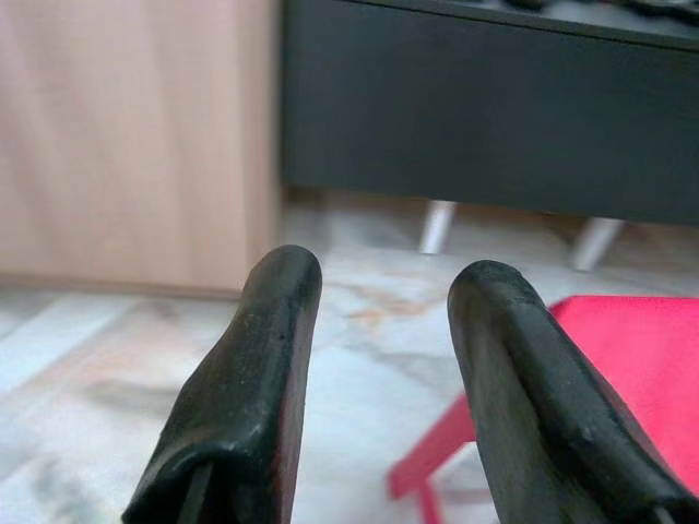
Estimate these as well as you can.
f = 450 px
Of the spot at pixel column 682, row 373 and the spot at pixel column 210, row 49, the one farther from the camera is the spot at pixel column 210, row 49.
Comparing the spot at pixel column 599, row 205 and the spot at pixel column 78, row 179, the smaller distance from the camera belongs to the spot at pixel column 78, row 179.
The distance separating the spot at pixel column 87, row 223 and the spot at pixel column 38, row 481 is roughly 379 millimetres.
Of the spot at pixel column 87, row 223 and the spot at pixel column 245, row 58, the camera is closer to the spot at pixel column 245, row 58.
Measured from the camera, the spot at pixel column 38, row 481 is 620 millimetres away.
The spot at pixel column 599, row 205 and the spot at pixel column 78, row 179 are 938 millimetres apart.
